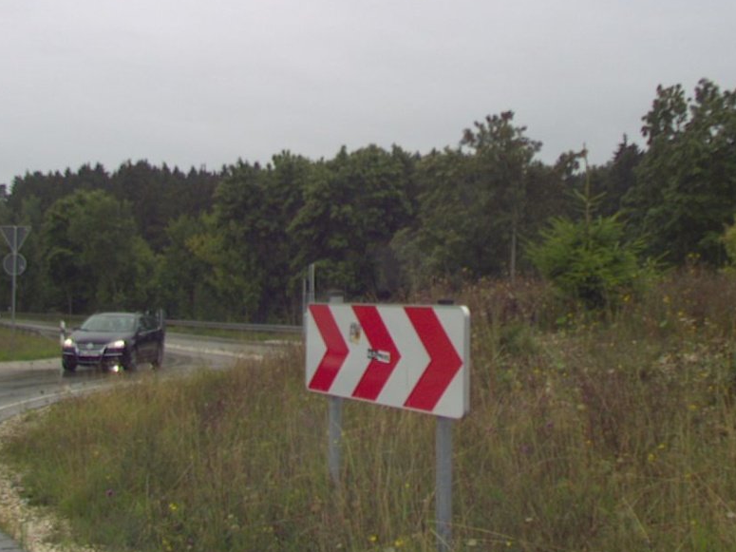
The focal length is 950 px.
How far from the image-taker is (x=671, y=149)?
1699 inches

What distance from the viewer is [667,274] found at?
9656 millimetres

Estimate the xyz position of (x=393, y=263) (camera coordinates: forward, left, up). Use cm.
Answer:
(6300, -163, 82)

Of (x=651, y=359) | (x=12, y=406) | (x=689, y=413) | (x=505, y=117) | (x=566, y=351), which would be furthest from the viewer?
(x=505, y=117)

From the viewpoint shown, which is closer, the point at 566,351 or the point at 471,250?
the point at 566,351

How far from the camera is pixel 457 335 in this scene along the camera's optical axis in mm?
4400

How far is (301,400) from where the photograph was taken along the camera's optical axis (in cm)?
791

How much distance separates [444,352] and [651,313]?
12.7 feet

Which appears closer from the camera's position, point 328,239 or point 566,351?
point 566,351

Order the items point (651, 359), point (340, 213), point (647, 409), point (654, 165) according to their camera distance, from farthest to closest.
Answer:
1. point (340, 213)
2. point (654, 165)
3. point (651, 359)
4. point (647, 409)

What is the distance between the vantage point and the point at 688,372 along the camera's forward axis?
6.99 m

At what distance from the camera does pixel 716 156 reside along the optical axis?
129 ft

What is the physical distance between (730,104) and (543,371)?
40.4 metres

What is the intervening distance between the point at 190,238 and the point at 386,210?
24.4 m

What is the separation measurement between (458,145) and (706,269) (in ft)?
140

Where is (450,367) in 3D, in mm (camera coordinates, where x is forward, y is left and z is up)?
(4456, -381, -411)

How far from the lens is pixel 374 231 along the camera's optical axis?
2341 inches

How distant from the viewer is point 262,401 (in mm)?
9323

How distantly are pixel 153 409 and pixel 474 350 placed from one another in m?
5.62

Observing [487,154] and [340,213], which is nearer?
[487,154]

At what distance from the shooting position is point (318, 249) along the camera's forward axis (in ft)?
195

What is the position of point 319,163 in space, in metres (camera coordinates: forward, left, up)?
(66.92, 3.50, 7.71)

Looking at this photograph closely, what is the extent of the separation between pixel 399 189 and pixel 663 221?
24267 mm
